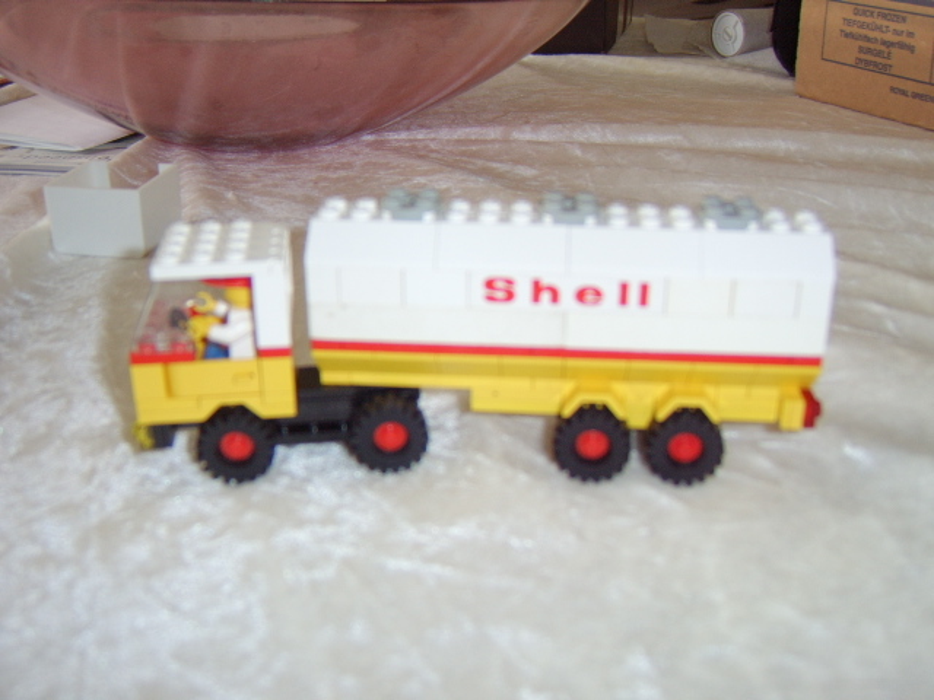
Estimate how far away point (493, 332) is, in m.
0.21
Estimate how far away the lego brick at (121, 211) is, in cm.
42.4
